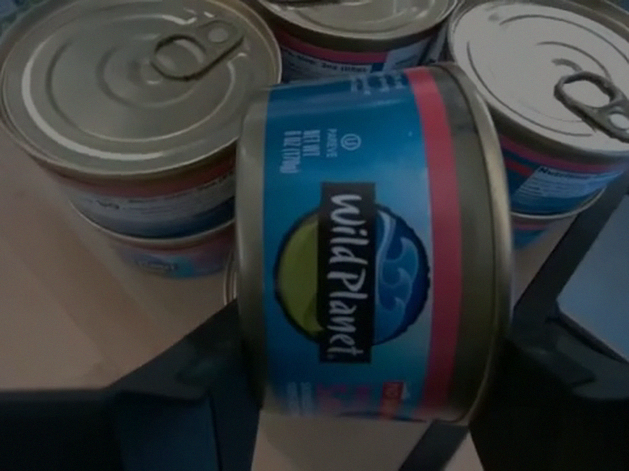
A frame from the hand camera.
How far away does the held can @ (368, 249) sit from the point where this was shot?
about 7.1 centimetres
